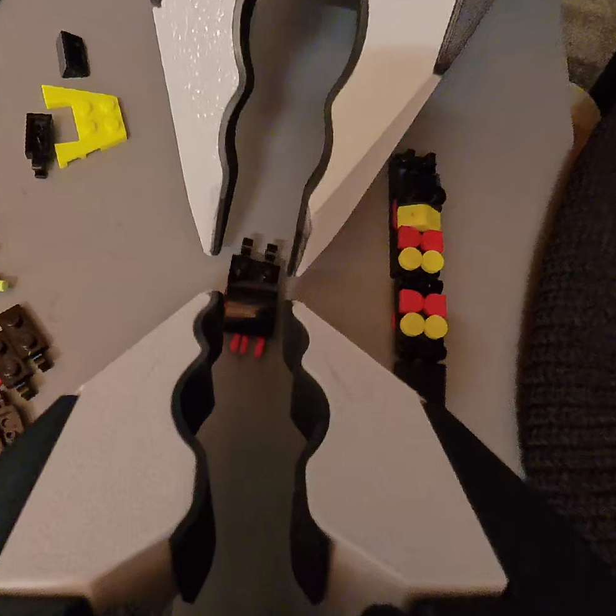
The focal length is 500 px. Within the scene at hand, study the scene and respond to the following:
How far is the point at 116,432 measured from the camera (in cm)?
8.3

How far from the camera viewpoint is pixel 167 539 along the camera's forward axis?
0.212ft

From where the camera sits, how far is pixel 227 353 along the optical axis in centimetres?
16.0

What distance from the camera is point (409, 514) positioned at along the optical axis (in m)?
0.072

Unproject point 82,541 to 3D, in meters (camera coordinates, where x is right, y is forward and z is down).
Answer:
(-0.031, 0.063, 0.033)

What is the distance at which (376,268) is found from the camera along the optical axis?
186 mm

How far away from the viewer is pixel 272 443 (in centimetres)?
15.3

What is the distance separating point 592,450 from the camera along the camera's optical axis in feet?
0.517

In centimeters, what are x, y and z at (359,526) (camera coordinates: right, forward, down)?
(0.7, 7.0, 3.2)

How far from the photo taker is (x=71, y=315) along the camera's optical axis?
0.151 metres

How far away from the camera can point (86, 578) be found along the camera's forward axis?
0.059 m
